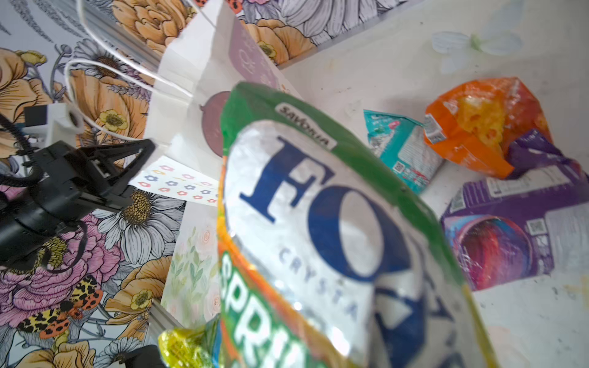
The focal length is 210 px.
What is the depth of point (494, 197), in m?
0.194
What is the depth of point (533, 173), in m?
0.190
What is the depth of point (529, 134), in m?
0.209
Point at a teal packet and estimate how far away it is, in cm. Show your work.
Position in the image: (395, 133)
Edges: (367, 110), (434, 174)
Apparent size = √((434 - 367)² + (174 - 110)²) = 93 px
Actual size ≈ 12.7 cm
Distance = focal length × actual size / apparent size = 210 × 12.7 / 93 = 28.7 cm
